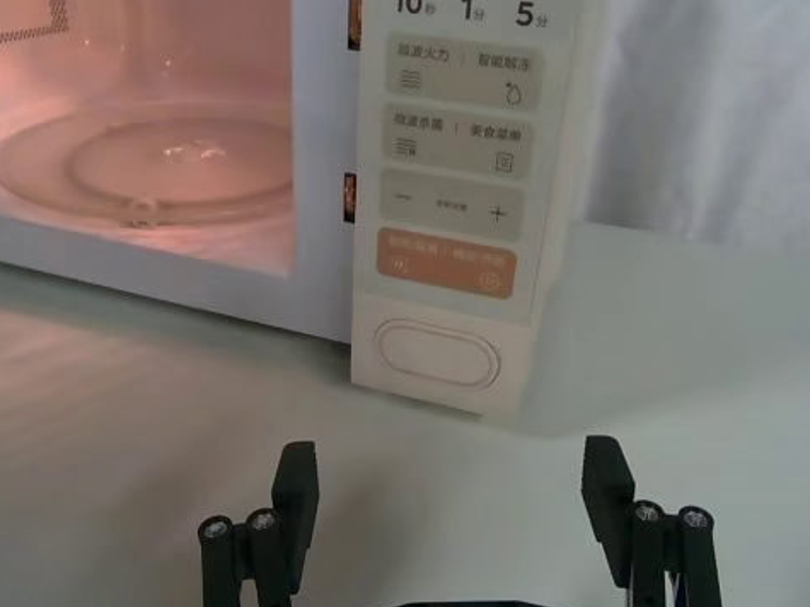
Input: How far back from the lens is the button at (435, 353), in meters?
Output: 0.30 meters
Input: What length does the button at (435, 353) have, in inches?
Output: 2 inches
